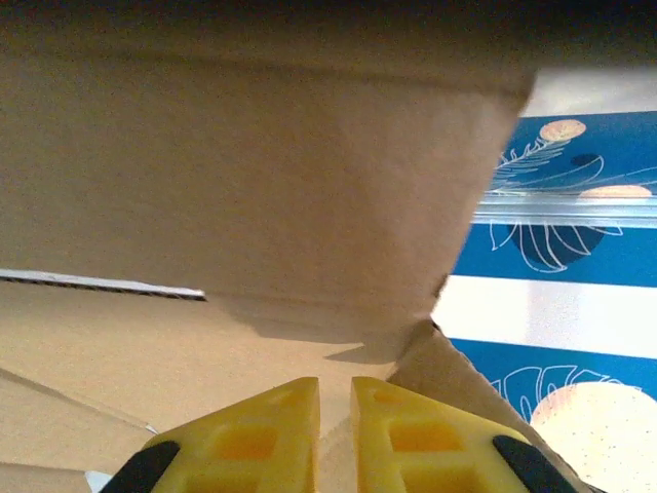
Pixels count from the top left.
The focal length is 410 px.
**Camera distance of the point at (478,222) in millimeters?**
733 millimetres

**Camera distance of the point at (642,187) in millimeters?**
608 millimetres

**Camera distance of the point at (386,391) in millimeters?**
82 millimetres

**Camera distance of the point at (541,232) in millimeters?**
701 millimetres

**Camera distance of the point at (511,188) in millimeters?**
666 millimetres

